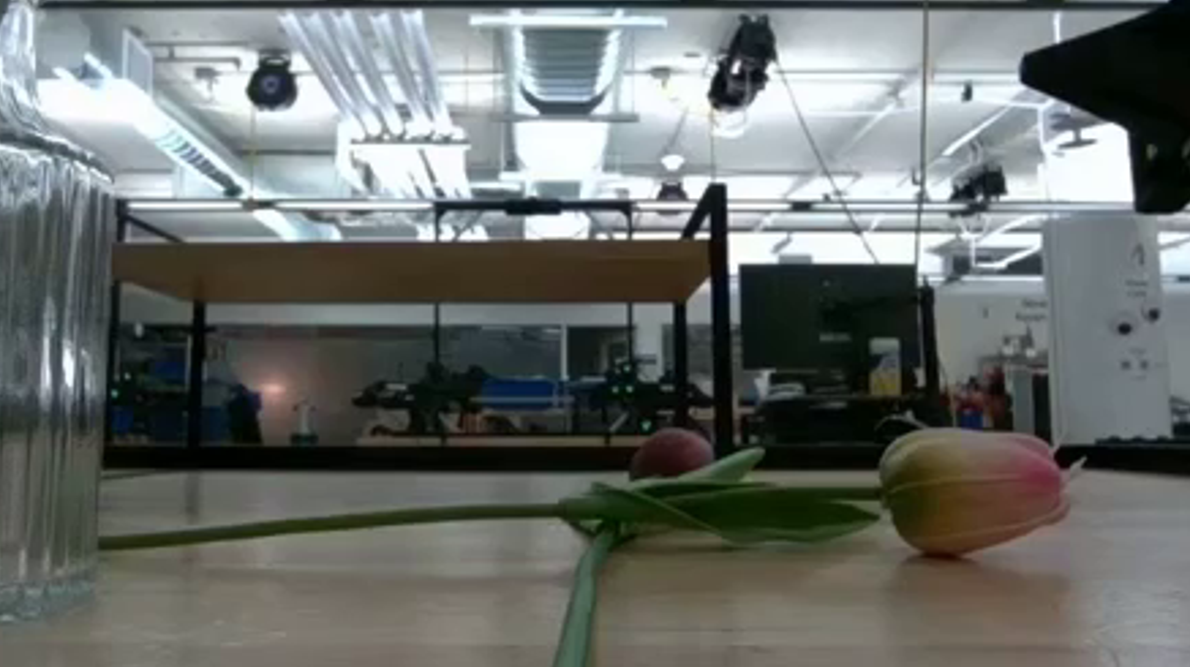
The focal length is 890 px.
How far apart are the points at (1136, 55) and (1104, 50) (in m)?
0.013
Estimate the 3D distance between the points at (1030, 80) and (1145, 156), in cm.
11.3
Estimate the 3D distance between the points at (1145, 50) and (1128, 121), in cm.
3.3
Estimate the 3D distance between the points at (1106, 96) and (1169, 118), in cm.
2.8
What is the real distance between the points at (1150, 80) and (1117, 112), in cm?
2.7
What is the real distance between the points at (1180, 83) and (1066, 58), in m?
0.048
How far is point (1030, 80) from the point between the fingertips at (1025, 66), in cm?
0.7
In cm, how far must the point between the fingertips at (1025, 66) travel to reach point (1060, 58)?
1.5
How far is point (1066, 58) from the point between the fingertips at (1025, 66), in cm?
1.8
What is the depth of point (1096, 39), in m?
0.408
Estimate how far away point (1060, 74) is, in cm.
41.1
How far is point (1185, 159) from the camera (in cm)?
45.9
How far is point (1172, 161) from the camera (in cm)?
46.7
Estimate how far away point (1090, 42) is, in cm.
40.9
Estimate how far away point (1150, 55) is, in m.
0.397
